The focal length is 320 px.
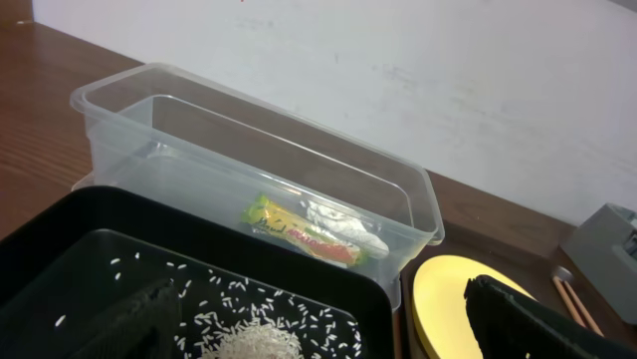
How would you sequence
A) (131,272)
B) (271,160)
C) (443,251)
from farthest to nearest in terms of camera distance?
(443,251) → (271,160) → (131,272)

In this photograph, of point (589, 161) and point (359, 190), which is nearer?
point (359, 190)

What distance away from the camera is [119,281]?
0.240 m

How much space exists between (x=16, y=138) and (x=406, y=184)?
16.14 inches

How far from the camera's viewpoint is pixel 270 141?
0.370 metres

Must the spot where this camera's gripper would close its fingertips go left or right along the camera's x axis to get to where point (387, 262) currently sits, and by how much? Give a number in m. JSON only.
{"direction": "right", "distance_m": 0.059}

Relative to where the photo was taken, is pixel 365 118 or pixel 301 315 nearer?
pixel 301 315

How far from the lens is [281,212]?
26.4 centimetres

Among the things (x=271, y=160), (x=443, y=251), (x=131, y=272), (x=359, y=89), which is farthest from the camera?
(x=359, y=89)

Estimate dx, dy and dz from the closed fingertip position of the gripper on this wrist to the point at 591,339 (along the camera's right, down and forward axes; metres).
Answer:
(0.049, -0.006, -0.039)

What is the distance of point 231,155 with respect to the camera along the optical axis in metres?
0.386

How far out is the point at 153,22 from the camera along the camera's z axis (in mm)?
539

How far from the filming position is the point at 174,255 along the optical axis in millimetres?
275

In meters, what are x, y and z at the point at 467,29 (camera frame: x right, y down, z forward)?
(0.228, -0.235, 0.501)

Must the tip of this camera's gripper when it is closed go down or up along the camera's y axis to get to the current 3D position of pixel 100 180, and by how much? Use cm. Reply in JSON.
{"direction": "up", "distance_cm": 3.3}

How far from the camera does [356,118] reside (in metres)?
0.590

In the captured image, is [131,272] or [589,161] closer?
[131,272]

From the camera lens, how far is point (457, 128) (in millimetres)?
582

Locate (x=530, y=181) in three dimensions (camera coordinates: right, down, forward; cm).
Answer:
(40.7, 0.4, 62.2)

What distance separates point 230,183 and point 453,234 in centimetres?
33.0

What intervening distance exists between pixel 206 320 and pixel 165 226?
8.4 centimetres

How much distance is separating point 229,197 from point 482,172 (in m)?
0.526

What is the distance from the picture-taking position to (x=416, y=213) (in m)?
0.322

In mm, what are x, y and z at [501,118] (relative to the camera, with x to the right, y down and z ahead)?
(317, -109, 566)

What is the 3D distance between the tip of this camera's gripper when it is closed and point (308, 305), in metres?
0.202

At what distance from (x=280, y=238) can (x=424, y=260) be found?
0.201m

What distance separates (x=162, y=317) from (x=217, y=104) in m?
0.305
